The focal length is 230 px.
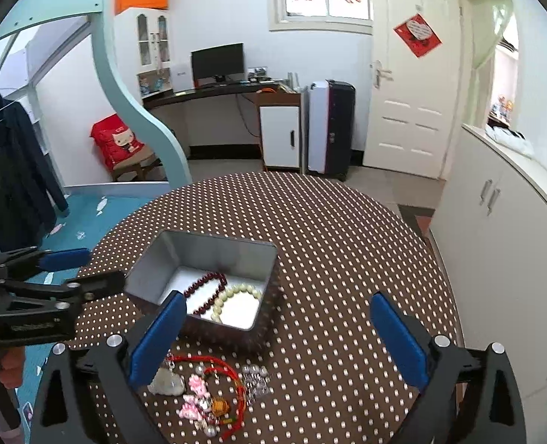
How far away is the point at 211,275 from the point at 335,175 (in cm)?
169.7

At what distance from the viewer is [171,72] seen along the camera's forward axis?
5.863 ft

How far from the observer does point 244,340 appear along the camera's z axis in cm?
17.2

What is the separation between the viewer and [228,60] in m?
1.654

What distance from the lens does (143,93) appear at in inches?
62.51

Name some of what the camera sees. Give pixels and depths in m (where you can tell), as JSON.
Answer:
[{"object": "red cord", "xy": [240, 391]}, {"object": "pale stone pendant", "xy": [166, 385], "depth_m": 0.162}, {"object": "dark red bead bracelet", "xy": [205, 288]}, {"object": "brown polka-dot cloth", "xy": [334, 247], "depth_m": 0.308}, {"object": "cream bead bracelet", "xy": [237, 297]}, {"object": "monitor", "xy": [218, 66], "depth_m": 1.695}]

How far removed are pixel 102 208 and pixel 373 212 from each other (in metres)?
1.186

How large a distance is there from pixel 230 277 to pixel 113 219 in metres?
0.885

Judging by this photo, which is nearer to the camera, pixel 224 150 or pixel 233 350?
pixel 233 350

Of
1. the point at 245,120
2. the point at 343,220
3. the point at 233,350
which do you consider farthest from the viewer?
the point at 245,120

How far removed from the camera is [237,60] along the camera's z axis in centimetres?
164.8

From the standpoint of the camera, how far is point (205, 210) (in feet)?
1.298

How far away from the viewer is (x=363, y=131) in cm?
191.3

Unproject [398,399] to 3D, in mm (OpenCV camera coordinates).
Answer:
(117, 166, 143)

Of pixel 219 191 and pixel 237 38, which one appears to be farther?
pixel 237 38

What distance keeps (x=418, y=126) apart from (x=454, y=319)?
2051 millimetres

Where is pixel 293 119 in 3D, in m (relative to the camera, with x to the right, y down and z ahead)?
(0.131, -0.688, 1.438)

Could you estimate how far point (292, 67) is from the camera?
5.505 ft
